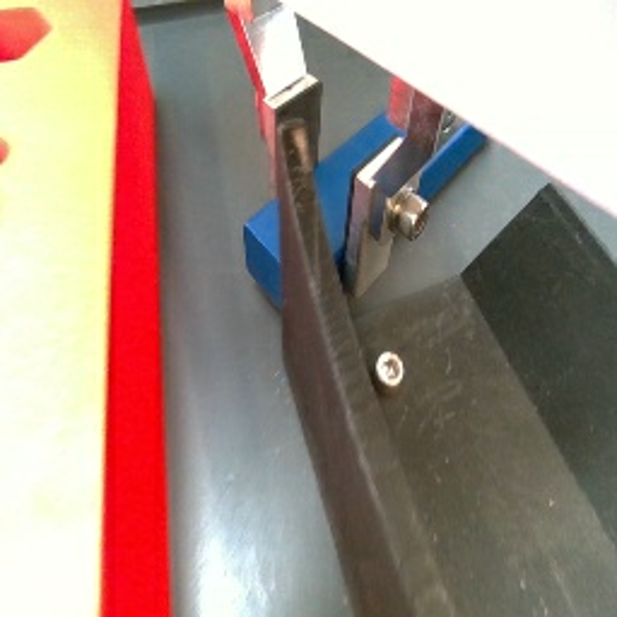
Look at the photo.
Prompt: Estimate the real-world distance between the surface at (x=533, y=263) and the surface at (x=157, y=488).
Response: About 0.138 m

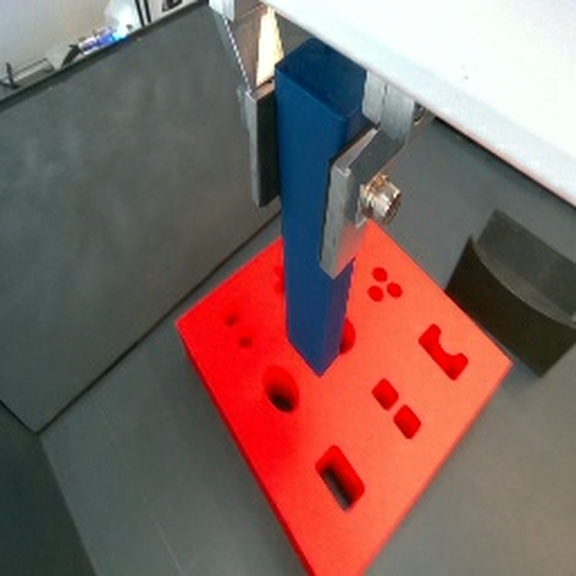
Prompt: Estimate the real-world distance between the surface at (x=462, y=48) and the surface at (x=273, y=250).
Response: About 0.327 m

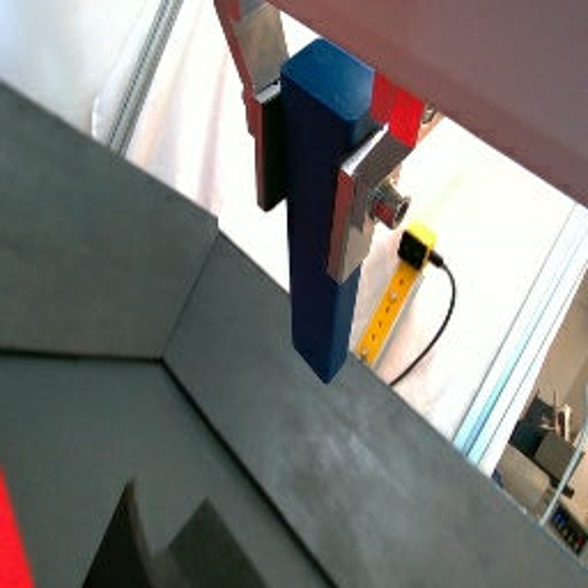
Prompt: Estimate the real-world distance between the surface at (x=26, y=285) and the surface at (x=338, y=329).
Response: About 0.337 m

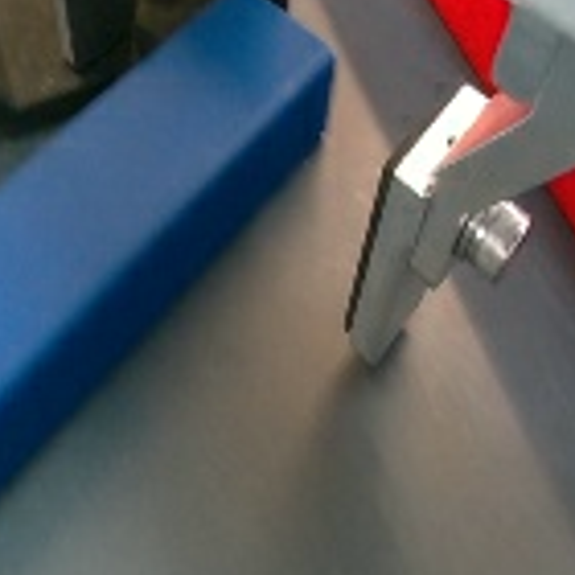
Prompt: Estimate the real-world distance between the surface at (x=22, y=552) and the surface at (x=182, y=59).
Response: About 0.086 m

